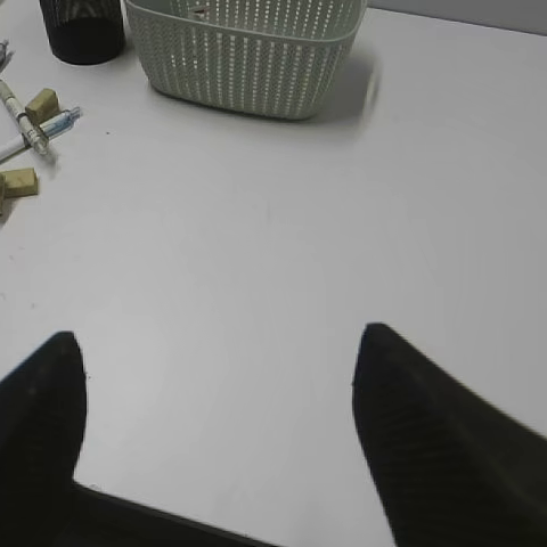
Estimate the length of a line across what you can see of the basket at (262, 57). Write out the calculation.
Physical span ≈ 18.2 cm
Opposite edges: (140, 59), (343, 59)
Span in pixels = 343 - 140 = 203 px
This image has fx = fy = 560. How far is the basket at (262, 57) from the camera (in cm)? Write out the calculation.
Depth = focal length · physical span / span in pixels = 560 · 18.2 / 203 = 50.2 cm
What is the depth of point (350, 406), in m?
0.354
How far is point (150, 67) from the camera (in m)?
0.516
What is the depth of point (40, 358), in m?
0.101
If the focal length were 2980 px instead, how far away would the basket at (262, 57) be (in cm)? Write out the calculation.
Depth = focal length · physical span / span in pixels = 2980 · 18.2 / 203 = 267.2 cm
